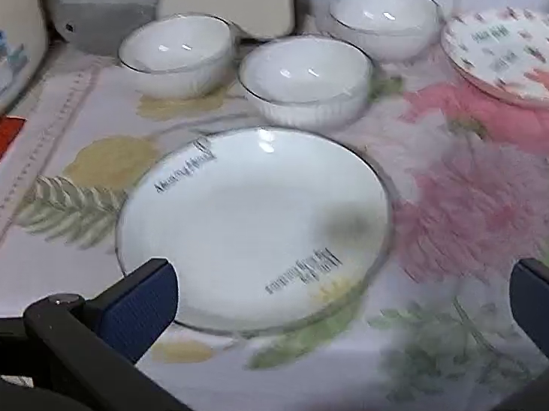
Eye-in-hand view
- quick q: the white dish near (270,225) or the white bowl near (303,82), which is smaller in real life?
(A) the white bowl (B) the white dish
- (A)
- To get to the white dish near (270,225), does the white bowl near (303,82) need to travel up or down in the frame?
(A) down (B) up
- (A)
